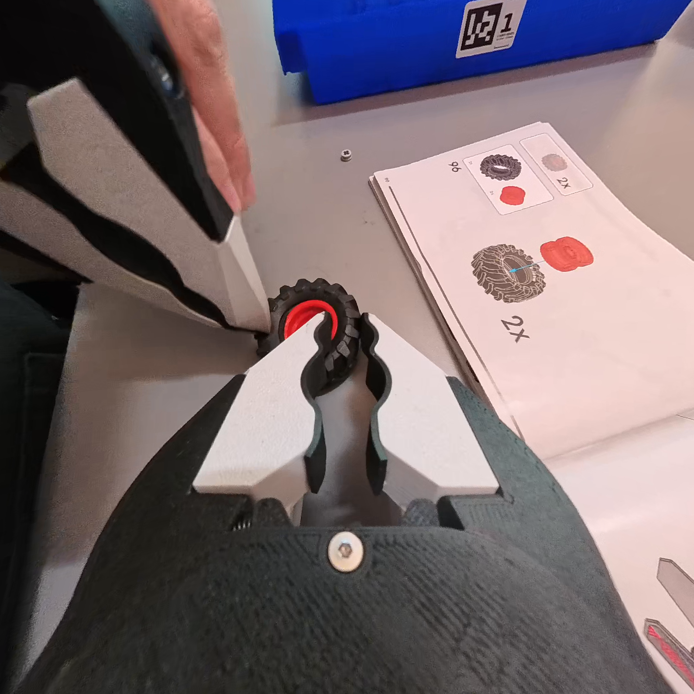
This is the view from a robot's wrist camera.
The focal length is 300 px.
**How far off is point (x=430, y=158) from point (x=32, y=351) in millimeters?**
278 mm

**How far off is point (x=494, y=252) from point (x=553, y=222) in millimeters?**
41 mm

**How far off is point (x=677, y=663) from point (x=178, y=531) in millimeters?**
166 mm

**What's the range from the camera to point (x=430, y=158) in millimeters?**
205 mm

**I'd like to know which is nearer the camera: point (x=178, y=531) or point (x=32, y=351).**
point (x=178, y=531)

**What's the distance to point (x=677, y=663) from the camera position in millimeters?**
101 mm

